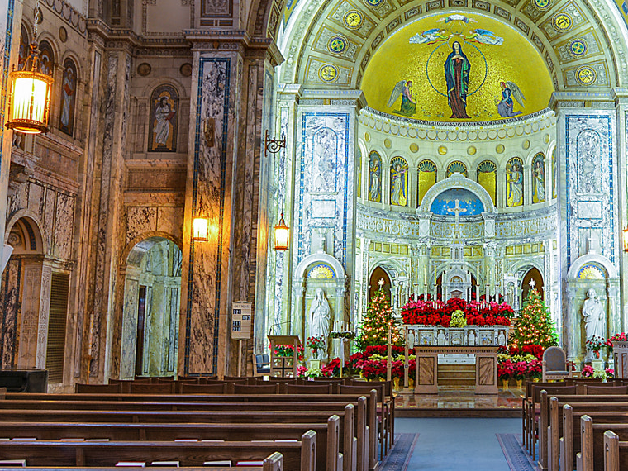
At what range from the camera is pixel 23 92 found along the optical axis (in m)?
8.97

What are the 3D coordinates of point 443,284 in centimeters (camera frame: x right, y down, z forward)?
(486, 181, 2949)

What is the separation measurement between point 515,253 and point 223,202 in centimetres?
1508

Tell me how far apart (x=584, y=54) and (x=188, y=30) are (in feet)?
45.4

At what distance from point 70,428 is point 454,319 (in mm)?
13232

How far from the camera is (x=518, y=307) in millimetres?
28199

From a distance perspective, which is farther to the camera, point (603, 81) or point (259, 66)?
point (603, 81)

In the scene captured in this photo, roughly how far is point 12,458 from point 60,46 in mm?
11600

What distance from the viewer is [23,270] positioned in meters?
14.8

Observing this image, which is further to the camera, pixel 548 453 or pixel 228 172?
pixel 228 172

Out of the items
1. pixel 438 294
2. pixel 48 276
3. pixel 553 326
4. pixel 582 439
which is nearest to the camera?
pixel 582 439

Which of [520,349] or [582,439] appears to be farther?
[520,349]

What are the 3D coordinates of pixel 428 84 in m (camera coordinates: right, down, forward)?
(4.45, -5.72, 30.42)

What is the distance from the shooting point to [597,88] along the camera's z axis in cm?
2510

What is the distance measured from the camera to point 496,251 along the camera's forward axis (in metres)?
29.3

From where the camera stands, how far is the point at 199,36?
1717cm

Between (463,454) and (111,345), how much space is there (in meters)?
8.44

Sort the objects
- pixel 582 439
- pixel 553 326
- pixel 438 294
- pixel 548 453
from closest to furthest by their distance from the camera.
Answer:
pixel 582 439
pixel 548 453
pixel 553 326
pixel 438 294

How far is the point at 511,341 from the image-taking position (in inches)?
742

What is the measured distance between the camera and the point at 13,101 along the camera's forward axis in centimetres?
911

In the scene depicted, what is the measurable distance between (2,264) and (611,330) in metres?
18.8

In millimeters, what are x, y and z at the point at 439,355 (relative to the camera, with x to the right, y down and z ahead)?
(2789, 2623, 17463)

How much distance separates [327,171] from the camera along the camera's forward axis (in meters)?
26.3
